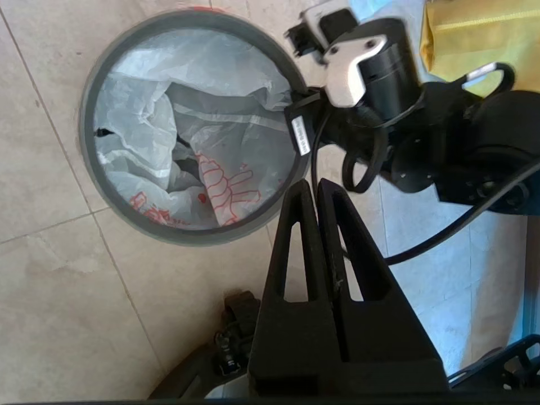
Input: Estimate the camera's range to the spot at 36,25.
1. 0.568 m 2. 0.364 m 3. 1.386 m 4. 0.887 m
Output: 1. 0.568 m
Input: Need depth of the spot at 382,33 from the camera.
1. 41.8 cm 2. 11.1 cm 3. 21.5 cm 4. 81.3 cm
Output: 3. 21.5 cm
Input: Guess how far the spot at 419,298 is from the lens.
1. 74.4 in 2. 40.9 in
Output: 2. 40.9 in
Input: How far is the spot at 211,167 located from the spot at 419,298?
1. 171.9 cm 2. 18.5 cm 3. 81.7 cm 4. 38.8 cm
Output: 3. 81.7 cm
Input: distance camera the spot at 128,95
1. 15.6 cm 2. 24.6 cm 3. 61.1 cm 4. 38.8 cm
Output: 4. 38.8 cm
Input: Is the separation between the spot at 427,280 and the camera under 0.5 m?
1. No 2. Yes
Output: 1. No
